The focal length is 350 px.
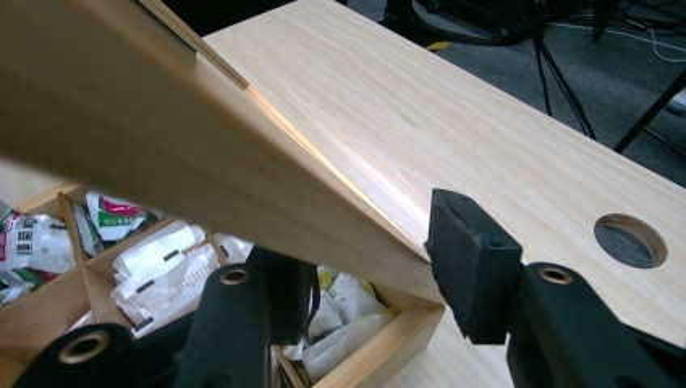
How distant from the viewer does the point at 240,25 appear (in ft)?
1.731

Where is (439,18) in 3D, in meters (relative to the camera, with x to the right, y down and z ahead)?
(0.466, -0.842, 1.682)

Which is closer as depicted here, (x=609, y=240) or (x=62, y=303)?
(x=62, y=303)

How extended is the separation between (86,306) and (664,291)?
39.9 centimetres

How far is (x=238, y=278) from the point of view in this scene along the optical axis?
70 millimetres

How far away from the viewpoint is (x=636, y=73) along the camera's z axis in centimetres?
139.3

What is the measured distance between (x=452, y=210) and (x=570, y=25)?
2.006m

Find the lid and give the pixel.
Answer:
[160,152]

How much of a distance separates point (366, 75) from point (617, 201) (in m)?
0.289

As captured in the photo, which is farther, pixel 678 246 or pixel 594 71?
pixel 594 71

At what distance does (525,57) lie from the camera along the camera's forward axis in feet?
4.930

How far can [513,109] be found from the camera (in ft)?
1.247

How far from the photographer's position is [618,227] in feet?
0.970

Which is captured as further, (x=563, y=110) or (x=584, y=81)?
(x=584, y=81)

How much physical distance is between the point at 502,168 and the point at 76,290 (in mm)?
345

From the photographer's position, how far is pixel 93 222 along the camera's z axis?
9.85 inches

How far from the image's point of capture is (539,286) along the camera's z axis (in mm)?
64

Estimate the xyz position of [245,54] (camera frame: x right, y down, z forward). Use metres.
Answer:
(-0.132, -0.190, 0.478)
